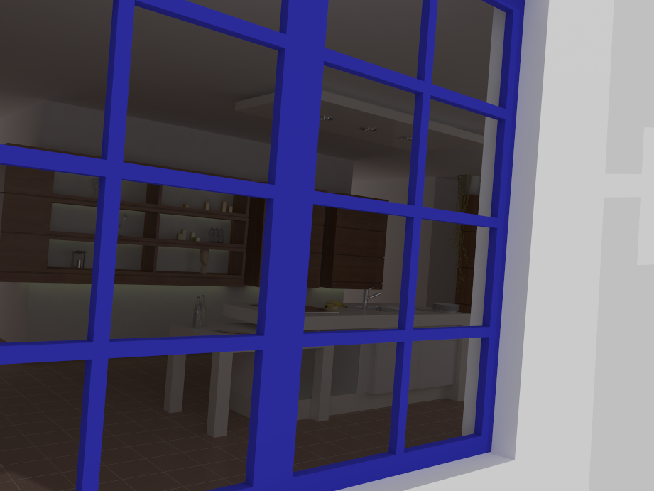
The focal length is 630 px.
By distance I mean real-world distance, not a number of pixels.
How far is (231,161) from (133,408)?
3380 mm

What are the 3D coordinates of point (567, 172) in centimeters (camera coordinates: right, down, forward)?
(78, -24, 205)

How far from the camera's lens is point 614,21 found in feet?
7.22

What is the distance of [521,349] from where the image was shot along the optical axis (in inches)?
76.0

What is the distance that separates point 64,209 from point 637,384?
520 centimetres

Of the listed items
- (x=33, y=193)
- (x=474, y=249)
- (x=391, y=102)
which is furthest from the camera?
(x=474, y=249)

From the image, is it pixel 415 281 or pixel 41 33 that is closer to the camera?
pixel 415 281

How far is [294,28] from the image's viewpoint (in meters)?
1.42

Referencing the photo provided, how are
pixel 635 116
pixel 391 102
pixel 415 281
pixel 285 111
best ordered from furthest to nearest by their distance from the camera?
1. pixel 391 102
2. pixel 635 116
3. pixel 415 281
4. pixel 285 111

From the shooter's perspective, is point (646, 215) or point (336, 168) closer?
point (646, 215)

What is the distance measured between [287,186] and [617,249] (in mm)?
1435

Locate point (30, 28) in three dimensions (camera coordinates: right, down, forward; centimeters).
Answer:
(-180, -132, 379)

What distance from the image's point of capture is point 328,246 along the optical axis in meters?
7.93

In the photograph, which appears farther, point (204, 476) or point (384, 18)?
point (204, 476)

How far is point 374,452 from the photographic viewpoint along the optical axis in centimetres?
412

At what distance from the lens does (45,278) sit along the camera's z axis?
5.61 metres

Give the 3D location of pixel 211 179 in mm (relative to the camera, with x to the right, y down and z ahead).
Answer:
(-239, -136, 1295)

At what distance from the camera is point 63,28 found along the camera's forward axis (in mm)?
3728

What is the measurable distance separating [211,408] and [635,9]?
3.30 metres

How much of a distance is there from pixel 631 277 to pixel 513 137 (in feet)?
2.67

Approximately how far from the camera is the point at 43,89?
5465mm

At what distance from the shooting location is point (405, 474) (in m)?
1.72

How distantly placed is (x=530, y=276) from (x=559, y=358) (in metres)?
0.33
